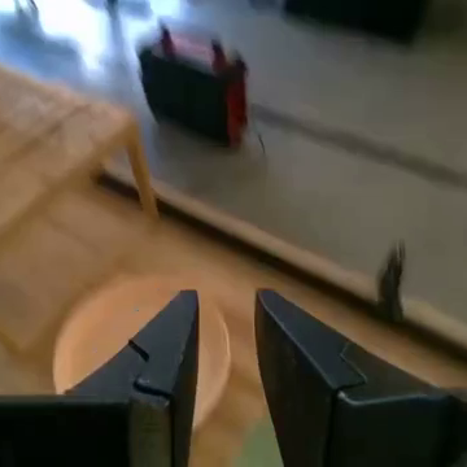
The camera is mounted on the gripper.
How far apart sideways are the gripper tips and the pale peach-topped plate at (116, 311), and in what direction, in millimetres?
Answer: left: 96 millimetres
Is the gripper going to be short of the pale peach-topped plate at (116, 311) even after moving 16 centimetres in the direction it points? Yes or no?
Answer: yes
